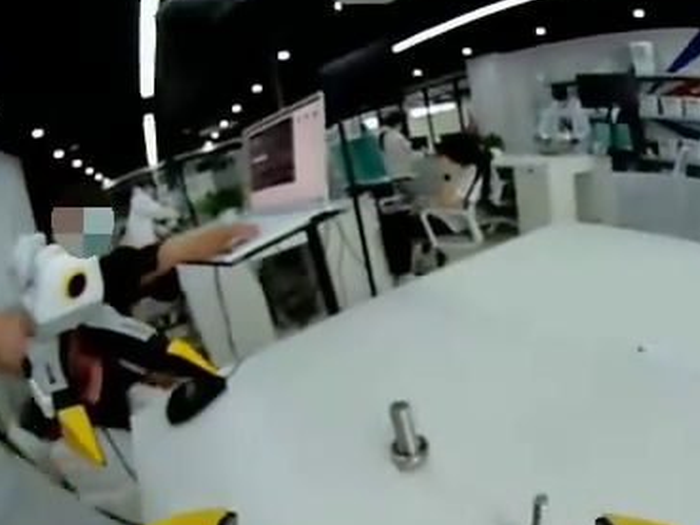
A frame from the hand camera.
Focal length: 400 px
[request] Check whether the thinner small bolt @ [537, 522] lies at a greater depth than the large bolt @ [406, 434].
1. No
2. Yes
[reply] 1
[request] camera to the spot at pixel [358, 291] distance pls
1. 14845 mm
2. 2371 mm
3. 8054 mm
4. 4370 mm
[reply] 2
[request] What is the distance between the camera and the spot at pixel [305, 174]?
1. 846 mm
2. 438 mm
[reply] 1
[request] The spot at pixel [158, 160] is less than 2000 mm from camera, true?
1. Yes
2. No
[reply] 2
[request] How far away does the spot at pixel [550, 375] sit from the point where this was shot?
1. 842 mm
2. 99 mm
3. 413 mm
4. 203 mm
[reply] 3
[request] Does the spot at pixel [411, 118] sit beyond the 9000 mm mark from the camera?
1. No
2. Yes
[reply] 1
